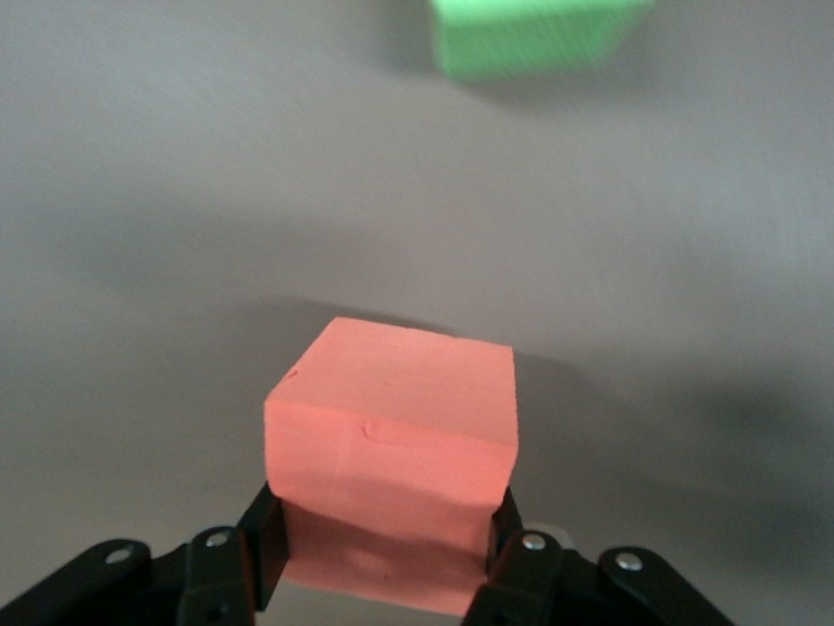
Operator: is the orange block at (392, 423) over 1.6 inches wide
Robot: yes
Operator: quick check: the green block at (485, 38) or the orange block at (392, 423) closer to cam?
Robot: orange block
